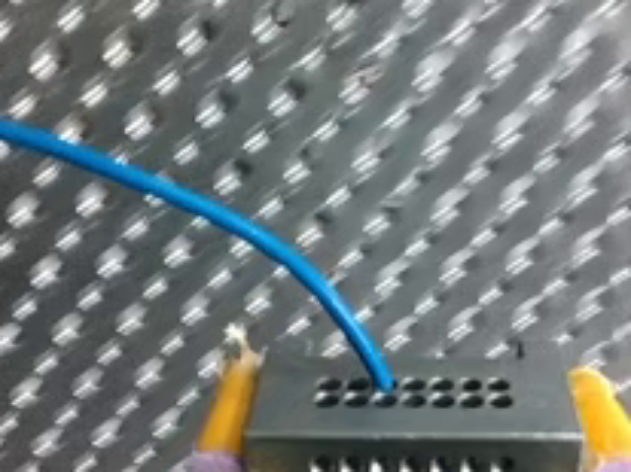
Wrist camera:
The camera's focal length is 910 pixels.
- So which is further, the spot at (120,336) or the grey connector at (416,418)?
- The spot at (120,336).
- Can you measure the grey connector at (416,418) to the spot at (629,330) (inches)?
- 7.4in.
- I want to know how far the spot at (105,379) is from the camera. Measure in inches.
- 11.8in.
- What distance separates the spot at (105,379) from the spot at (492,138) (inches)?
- 5.7in.
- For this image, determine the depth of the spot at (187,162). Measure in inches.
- 10.4in.
